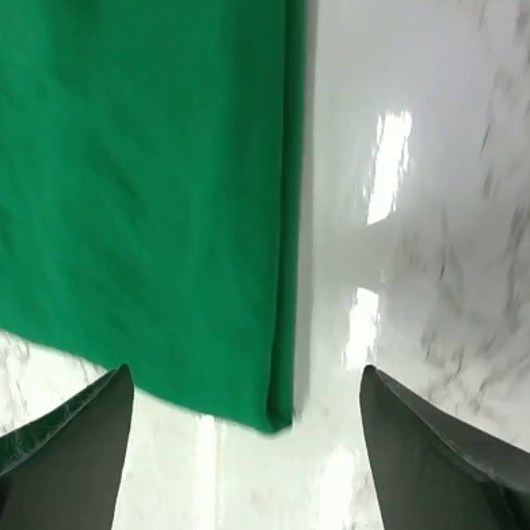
How far is the green fabric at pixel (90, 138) from where the fingertips are?
1) 9.4 inches
2) 4.6 inches
3) 6.6 inches
2)

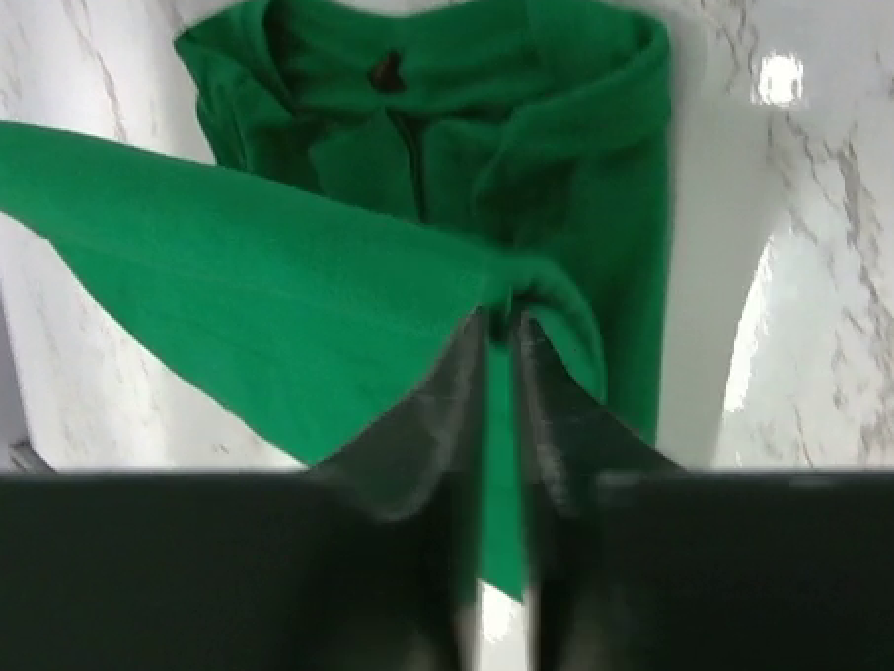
How far is the green cloth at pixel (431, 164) from where the fingertips are?
1) 10.2 inches
2) 5.4 inches
2)

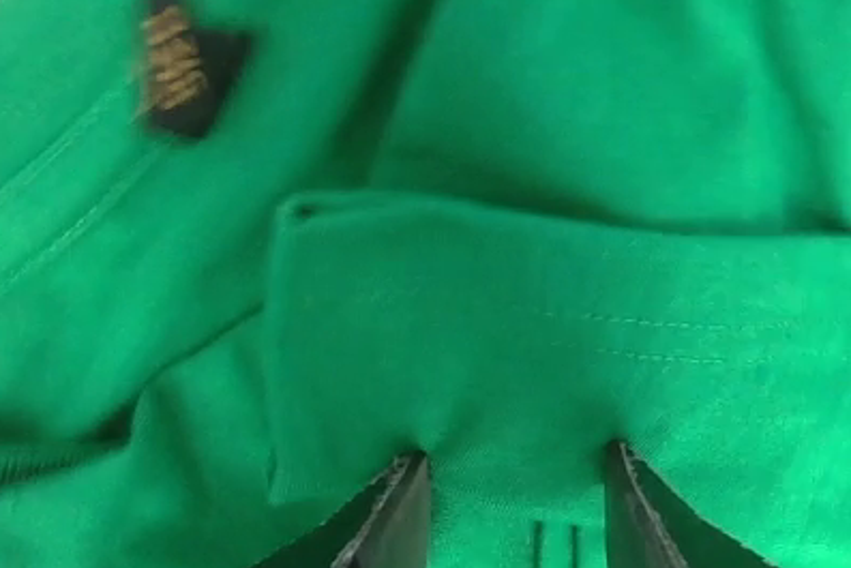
How far is the green fabric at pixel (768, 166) from where the fingertips are?
1) 2.8 inches
2) 1.3 inches
3) 1.9 inches
4) 0.9 inches
1)

